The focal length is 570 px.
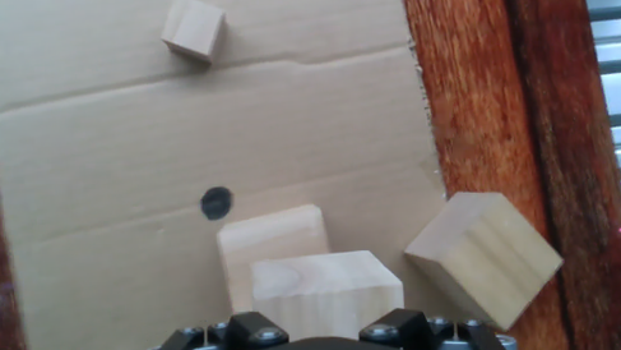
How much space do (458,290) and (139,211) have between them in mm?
212

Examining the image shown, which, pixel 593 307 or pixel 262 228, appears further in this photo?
pixel 593 307

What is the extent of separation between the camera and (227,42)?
390 mm

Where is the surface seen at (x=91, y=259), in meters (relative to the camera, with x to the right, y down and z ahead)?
(-0.143, 0.055, 0.386)

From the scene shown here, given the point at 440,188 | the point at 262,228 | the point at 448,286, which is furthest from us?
the point at 440,188

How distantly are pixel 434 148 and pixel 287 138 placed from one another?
10.4 cm

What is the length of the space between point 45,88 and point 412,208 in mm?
257

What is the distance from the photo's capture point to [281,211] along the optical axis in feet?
1.287

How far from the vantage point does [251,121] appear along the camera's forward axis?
39.1 cm

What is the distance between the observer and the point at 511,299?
34.6 cm

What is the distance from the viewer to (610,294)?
0.418 metres

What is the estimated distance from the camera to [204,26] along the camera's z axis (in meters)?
0.358

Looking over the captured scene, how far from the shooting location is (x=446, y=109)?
408 mm

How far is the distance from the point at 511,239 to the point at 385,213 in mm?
88

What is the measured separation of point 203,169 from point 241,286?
0.310 ft

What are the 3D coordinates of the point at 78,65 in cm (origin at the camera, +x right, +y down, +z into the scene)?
(-15.2, -7.2, 38.4)

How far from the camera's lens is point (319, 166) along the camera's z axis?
0.395 m

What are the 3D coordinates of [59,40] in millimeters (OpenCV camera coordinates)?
(-164, -88, 383)

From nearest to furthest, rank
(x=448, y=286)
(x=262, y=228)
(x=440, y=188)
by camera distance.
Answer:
(x=262, y=228) < (x=448, y=286) < (x=440, y=188)

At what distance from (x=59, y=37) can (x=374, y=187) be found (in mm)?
231

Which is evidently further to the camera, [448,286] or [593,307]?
[593,307]

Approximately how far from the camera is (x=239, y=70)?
0.390 metres

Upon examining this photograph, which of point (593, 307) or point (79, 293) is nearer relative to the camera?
point (79, 293)
